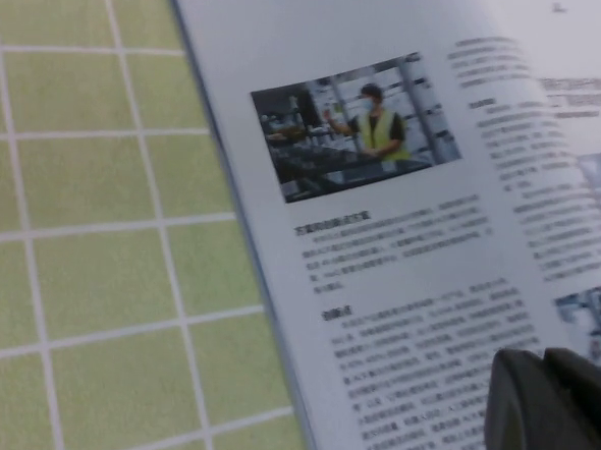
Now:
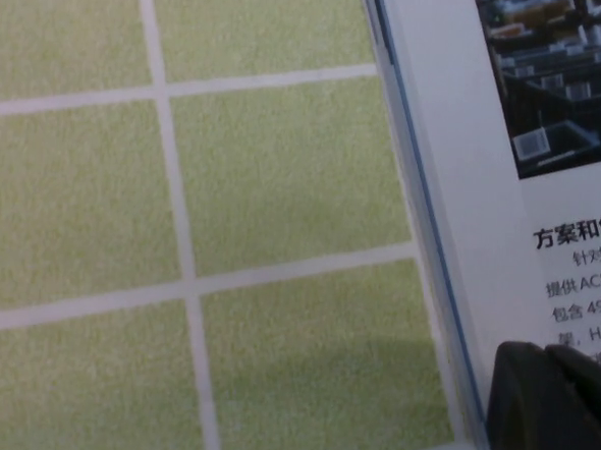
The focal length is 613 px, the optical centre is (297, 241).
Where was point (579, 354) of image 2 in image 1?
on the gripper
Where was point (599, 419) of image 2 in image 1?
on the gripper
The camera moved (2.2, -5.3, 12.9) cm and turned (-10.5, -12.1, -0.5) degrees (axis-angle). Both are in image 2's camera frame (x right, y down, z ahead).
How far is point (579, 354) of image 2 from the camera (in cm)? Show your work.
Same point in image 1: it moves with the camera, so can't triangulate
Depth by eye ~ 10.9 cm
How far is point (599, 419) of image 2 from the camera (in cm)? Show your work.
Same point in image 1: it moves with the camera, so can't triangulate
Depth by eye ~ 8.8 cm
